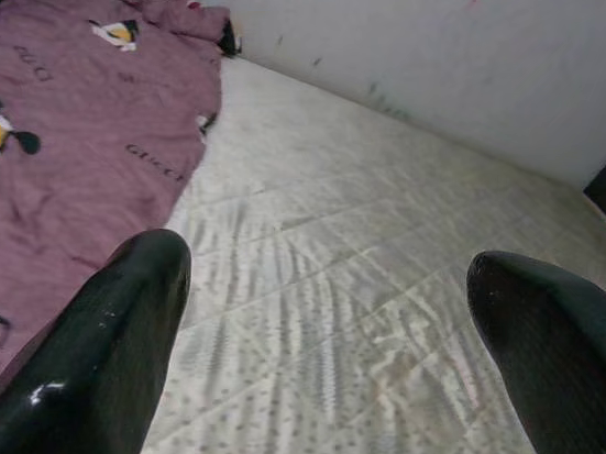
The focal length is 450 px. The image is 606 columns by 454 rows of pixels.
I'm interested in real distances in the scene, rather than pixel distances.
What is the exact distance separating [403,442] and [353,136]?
0.804 meters

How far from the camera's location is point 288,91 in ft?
4.002

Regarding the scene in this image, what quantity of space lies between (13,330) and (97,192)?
0.237m

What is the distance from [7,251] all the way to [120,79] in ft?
1.591

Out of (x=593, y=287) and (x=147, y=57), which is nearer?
(x=593, y=287)

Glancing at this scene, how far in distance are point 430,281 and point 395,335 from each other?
0.175 m

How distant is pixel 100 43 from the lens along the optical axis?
0.902 metres

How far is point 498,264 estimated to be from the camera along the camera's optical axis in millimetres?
91

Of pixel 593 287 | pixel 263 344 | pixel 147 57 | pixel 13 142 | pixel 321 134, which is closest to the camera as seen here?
pixel 593 287

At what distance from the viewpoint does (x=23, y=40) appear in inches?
32.06

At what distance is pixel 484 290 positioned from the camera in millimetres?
96

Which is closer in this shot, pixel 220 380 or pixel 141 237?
pixel 141 237

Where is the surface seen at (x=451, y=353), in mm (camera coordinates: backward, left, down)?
(-653, -218, 186)

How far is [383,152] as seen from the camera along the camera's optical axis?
3.765ft

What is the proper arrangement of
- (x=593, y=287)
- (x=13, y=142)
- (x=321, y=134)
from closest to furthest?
(x=593, y=287) < (x=13, y=142) < (x=321, y=134)

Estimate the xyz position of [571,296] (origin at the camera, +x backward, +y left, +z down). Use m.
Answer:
(-0.071, -0.043, 0.011)

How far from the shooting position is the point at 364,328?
2.048 ft

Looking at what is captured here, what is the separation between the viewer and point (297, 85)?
1.285 meters

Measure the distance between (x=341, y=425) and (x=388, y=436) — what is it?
0.059 m

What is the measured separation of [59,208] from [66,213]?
0.038ft

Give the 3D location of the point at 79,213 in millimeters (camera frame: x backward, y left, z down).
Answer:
(-551, 276, -16)

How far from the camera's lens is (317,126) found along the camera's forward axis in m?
1.108

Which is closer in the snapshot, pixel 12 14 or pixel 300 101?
pixel 12 14
